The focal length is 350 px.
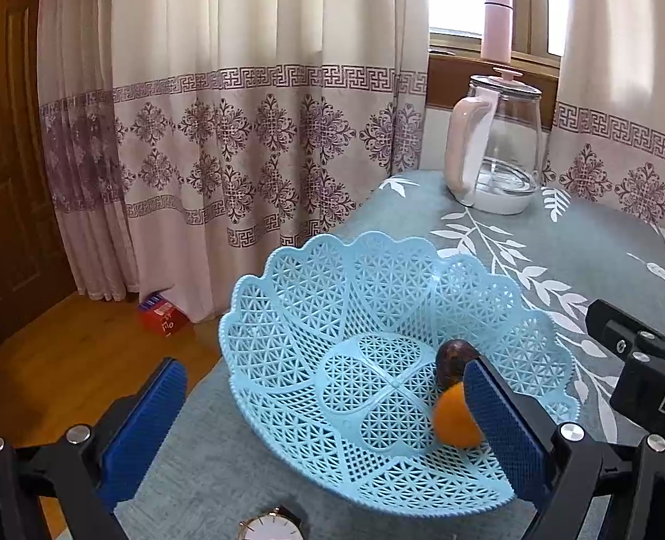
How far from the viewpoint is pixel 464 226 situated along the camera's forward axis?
0.411m

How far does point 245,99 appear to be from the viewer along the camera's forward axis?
696 mm

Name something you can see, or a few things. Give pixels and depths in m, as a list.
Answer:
- blue basket (304, 323): 0.243 m
- dark fruit (455, 363): 0.202 m

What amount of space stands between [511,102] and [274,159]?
0.533 m

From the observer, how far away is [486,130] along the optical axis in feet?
1.344

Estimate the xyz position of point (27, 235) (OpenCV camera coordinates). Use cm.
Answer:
(-138.3, -14.8, 111.1)

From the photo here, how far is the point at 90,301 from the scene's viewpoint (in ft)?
4.411

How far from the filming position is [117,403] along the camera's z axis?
0.077 m

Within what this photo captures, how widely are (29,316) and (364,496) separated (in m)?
1.823

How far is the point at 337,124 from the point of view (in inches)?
26.75

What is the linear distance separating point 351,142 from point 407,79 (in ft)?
0.589

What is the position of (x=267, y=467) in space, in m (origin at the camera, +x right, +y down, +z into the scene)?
(-0.036, 0.112, 0.172)

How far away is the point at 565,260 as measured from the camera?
0.357m

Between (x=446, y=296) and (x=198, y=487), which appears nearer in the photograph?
(x=198, y=487)

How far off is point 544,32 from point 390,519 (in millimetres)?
919

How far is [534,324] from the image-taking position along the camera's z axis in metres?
0.219

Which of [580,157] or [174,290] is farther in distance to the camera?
[174,290]

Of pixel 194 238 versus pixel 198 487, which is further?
pixel 194 238
